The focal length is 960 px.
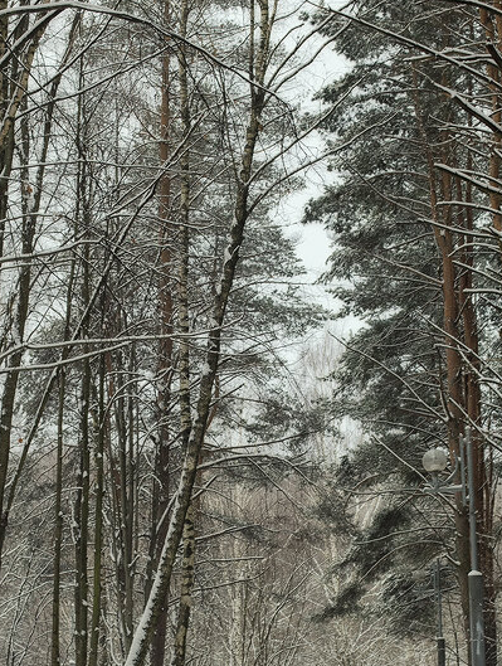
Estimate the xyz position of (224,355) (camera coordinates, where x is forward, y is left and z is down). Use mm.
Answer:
(14851, 412, 354)

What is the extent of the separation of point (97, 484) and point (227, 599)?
21.5 m

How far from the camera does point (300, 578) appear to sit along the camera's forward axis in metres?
35.0

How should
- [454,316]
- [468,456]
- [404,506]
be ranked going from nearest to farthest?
[468,456] → [454,316] → [404,506]

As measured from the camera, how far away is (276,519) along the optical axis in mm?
19606

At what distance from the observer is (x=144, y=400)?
17727 mm

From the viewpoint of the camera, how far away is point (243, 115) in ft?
58.3

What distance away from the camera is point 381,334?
21074 mm

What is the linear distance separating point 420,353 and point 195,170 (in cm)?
626

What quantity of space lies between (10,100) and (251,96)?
5.55 meters

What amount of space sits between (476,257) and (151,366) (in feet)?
23.1

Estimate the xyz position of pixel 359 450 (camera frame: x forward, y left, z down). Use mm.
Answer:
(21565, -2443, 2646)

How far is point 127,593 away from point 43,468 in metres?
9.40

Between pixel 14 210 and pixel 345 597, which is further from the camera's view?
pixel 345 597

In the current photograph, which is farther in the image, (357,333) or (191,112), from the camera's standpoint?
(357,333)

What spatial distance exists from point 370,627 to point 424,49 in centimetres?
3028

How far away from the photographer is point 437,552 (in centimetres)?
2064

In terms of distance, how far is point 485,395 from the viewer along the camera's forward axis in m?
20.2

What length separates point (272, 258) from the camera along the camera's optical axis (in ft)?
67.7

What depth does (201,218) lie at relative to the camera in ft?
64.1

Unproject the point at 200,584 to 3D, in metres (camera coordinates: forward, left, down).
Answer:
(24.03, 1.28, 6.39)

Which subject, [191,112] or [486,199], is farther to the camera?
[486,199]

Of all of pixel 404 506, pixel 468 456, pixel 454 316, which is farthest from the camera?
pixel 404 506
